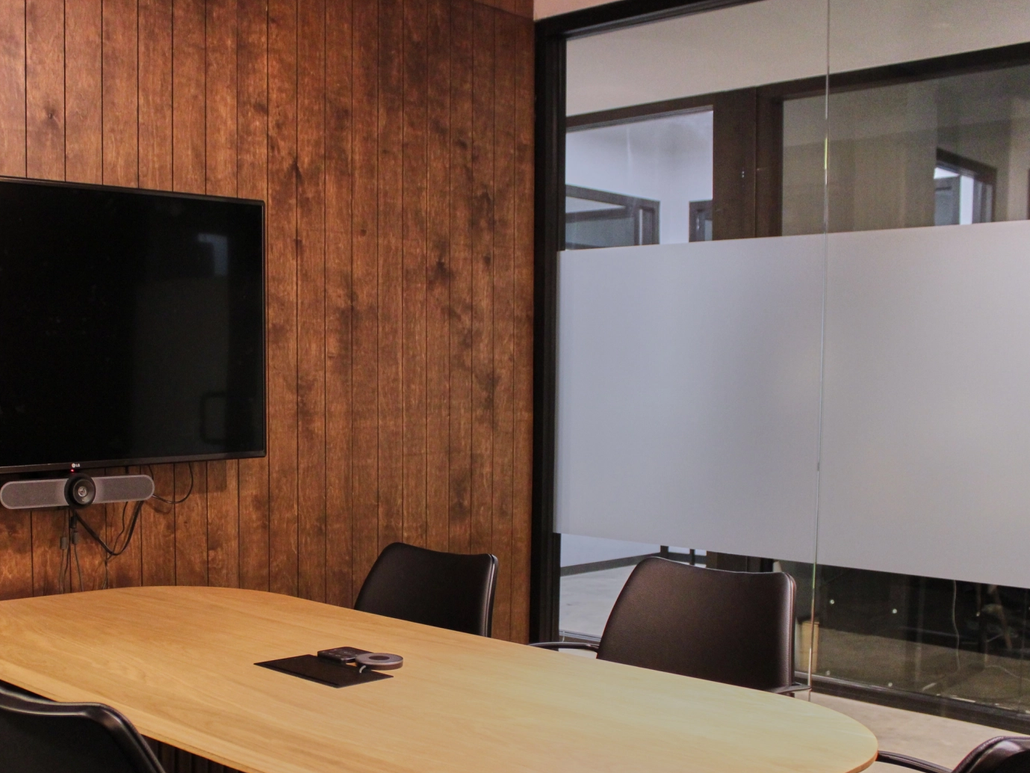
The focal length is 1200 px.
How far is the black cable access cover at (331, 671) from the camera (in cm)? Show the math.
Edges: (254, 663), (391, 676)
Actual size ~ 30.0 cm
Size in the image = sqrt((391 - 254)**2 + (676 - 663)**2) = 138 px
Depth = focal length * actual size / size in the image = 1200 * 30.0 / 138 = 260.9 cm
